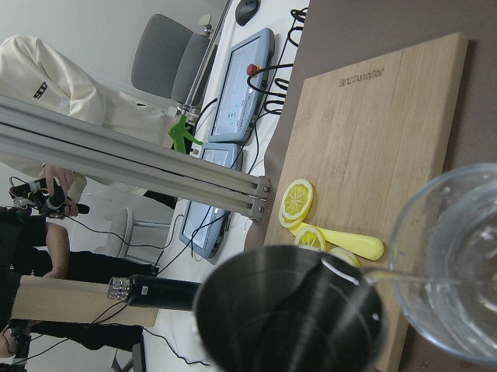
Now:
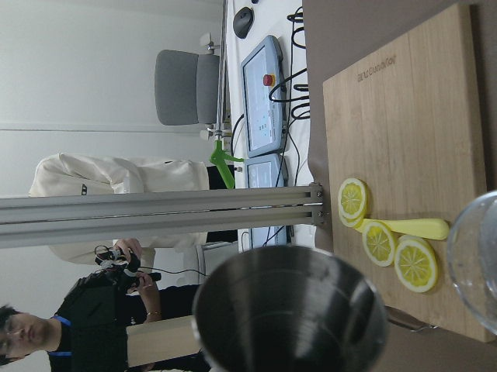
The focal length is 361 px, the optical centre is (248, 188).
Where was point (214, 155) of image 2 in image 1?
[175, 128]
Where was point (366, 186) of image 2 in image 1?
[315, 190]
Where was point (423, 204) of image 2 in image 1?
[365, 220]
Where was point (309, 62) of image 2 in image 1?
[298, 58]
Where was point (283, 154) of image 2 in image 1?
[242, 147]
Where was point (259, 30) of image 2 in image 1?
[260, 22]
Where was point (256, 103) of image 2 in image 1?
[233, 90]
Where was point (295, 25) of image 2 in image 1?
[295, 23]
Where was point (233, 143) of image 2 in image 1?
[197, 125]
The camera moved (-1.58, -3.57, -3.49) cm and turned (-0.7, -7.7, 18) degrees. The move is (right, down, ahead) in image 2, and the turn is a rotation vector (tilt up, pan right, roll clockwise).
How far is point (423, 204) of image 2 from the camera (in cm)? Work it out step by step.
Match in image 1: (365, 220)
Lens distortion: small
Corrected for the turn = (365, 220) rotated by (0.7, 7.7, -18) degrees = (424, 170)
Parallax in y = 170 − 204 = -34 px
Pixels from centre = 170 − 188 = -18 px
Depth = (focal length × move down − pixels from centre × move ahead) / parallax = (361 × (-3.57) − (-18) × (-3.49)) / (-34) = (-1288.77 − 62.82) / (-34) = -1351.59 / (-34) = 39.8 cm
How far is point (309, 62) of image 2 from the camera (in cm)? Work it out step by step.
Match in image 1: (298, 58)
Lens distortion: small
Corrected for the turn = (298, 58) rotated by (0.7, 7.7, -18) degrees = (303, 33)
Parallax in y = 33 − 62 = -29 px
Pixels from centre = 33 − 188 = -155 px
Depth = (focal length × move down − pixels from centre × move ahead) / parallax = (361 × (-3.57) − (-155) × (-3.49)) / (-29) = (-1288.77 − 540.95) / (-29) = -1829.72 / (-29) = 63.1 cm
